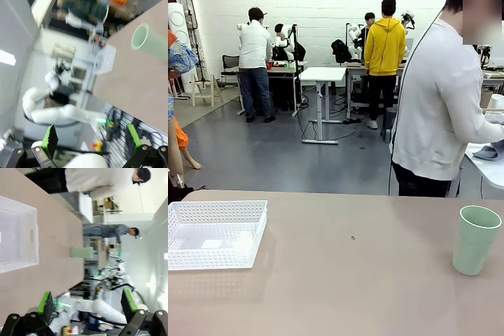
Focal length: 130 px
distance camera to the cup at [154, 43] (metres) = 0.31
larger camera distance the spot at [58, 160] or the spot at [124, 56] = spot at [58, 160]
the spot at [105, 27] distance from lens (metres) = 2.37
